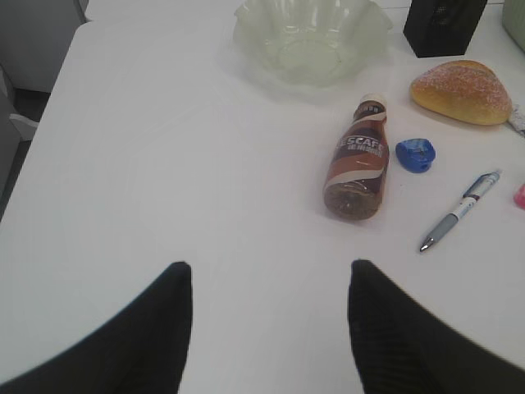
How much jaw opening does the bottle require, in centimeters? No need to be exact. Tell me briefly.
Maybe 5 cm.
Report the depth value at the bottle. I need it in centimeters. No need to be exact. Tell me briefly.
The depth is 39 cm.
